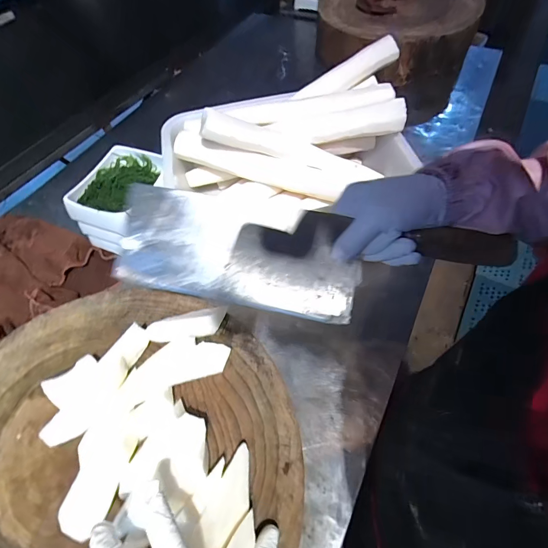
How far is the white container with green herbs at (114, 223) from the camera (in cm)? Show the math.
Endpoints: (152, 152), (93, 245)
Actual size ~ 19.3 cm
Size in pixels = sqrt((152 - 93)**2 + (245 - 152)**2) = 110 px
Focal length ~ 330 px
Distance from the camera = focal length * actual size / size in pixels = 330 * 19.3 / 110 = 57.9 cm
